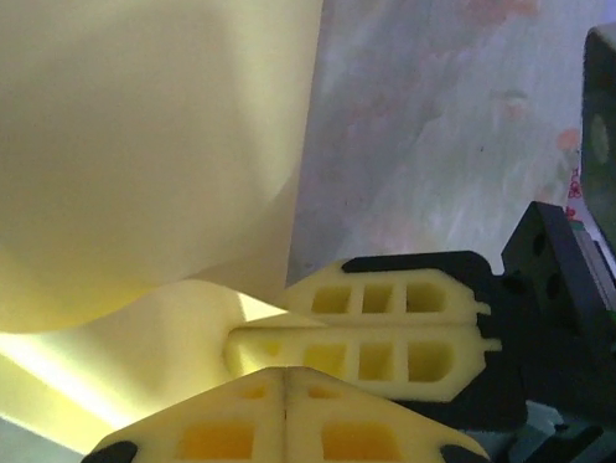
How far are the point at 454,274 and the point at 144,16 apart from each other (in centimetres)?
9.6

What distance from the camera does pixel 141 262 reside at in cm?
10.7

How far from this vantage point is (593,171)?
0.382 ft

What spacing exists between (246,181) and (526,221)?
8.4 cm

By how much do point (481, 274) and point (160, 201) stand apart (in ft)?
0.27

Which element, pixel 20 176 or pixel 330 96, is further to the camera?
pixel 330 96

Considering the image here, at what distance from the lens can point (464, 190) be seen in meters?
0.27

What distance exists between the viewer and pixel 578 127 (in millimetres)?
538

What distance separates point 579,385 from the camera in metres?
0.10

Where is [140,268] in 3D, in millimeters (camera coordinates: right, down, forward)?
(-37, 8, 107)

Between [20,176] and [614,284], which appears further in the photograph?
[614,284]

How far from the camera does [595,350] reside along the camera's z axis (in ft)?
0.36

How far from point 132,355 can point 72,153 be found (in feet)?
0.15

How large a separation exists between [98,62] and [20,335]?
0.05 metres

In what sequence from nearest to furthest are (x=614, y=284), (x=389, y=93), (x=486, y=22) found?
(x=614, y=284), (x=389, y=93), (x=486, y=22)

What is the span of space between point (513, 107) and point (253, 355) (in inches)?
10.58

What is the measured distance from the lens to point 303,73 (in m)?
0.14

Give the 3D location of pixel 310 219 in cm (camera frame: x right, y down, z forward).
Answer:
(0.1, -0.4, 15.7)

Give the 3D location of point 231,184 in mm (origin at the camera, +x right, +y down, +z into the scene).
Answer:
(-20, -12, 124)

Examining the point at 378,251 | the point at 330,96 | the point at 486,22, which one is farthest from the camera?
the point at 486,22

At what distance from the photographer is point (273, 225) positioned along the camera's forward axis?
142 millimetres

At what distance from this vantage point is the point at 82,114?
88mm

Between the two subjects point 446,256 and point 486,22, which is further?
point 486,22
